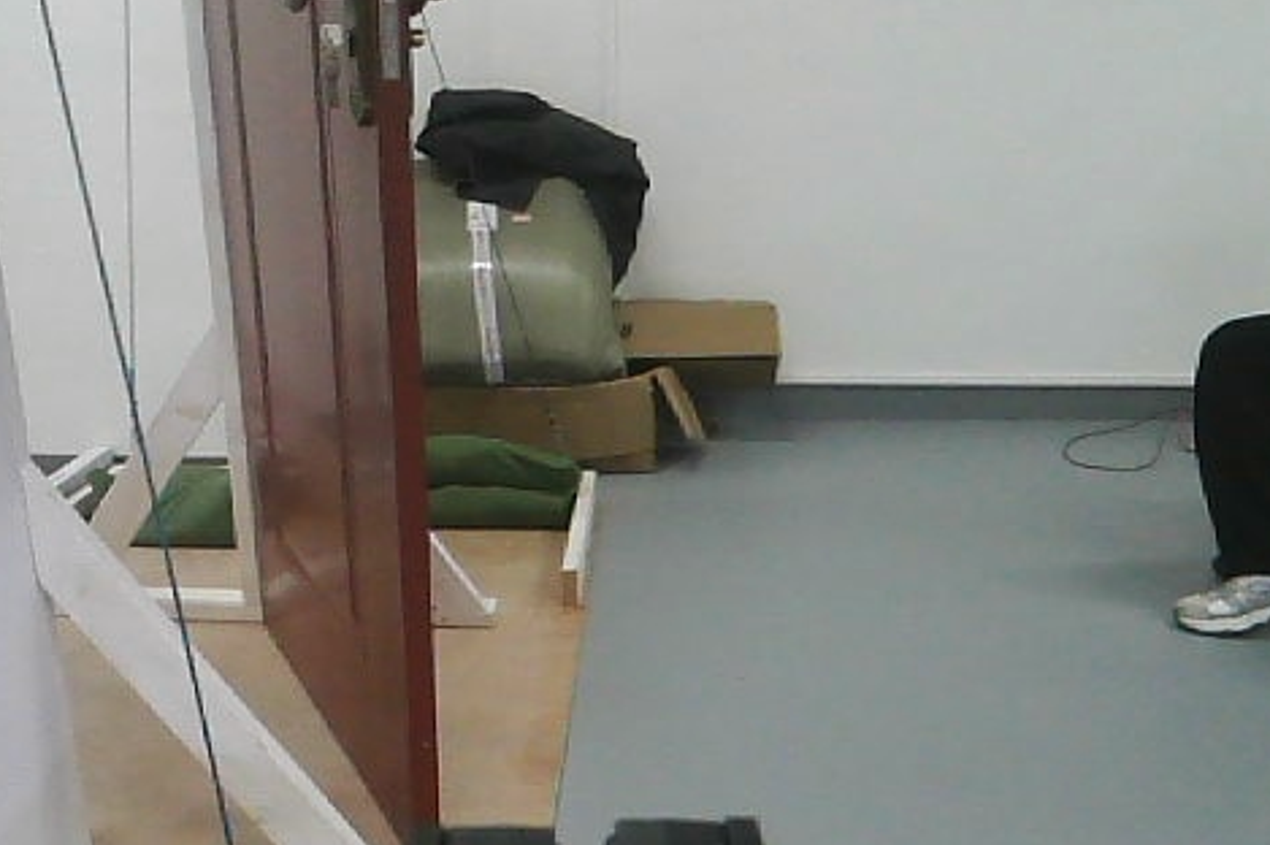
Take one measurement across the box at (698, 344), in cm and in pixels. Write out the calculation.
Actual size: about 23.0 cm
Edge pixels: (698, 301), (698, 388)
Size in the image = 388 - 301 = 87 px
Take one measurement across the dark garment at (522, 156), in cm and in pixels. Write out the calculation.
Actual size: about 61.0 cm
Edge pixels: (431, 106), (640, 220)
Size in the image = sqrt((640 - 431)^2 + (220 - 106)^2) = 238 px
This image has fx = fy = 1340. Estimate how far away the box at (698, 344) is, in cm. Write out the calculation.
Depth = focal length * actual size / size in the image = 1340 * 23.0 / 87 = 354.3 cm
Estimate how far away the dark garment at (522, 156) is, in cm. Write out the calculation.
Depth = focal length * actual size / size in the image = 1340 * 61.0 / 238 = 343.4 cm
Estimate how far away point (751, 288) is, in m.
3.782
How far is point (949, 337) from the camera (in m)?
3.794
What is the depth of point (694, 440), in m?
3.452
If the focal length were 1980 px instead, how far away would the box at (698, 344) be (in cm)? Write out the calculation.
Depth = focal length * actual size / size in the image = 1980 * 23.0 / 87 = 523.4 cm
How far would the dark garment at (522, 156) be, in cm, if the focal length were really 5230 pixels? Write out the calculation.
Depth = focal length * actual size / size in the image = 5230 * 61.0 / 238 = 1340.5 cm
